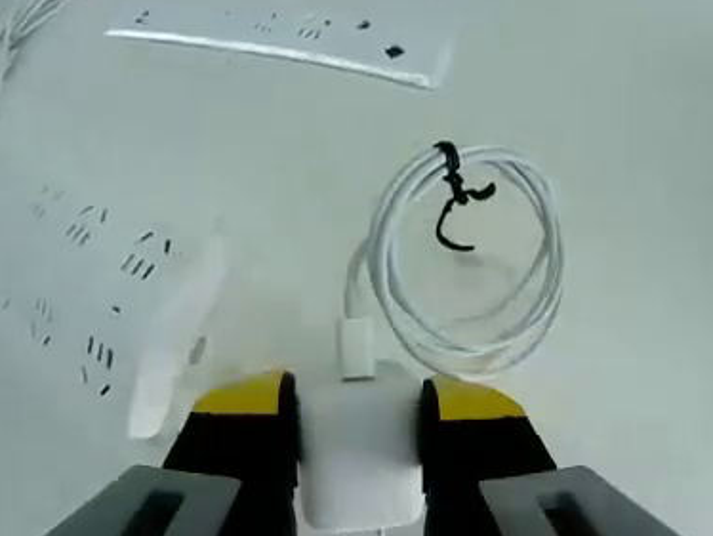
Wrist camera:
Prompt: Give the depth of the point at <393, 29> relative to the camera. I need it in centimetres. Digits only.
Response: 23.1

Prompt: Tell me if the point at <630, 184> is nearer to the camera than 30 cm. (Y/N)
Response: Y

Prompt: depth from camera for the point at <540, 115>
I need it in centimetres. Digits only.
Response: 19.9

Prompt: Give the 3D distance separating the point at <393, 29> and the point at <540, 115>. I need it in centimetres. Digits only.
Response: 11.3

